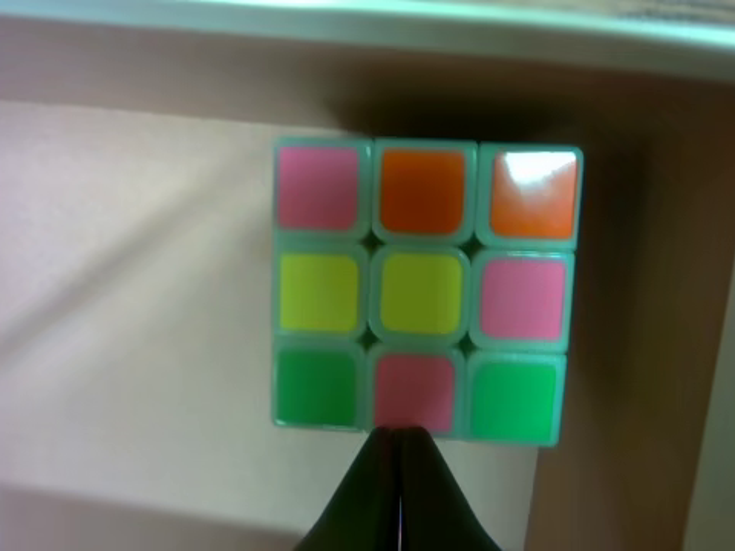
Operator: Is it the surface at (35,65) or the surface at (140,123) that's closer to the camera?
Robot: the surface at (35,65)
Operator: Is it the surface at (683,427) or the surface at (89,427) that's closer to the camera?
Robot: the surface at (683,427)
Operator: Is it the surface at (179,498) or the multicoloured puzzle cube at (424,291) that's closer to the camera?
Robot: the multicoloured puzzle cube at (424,291)
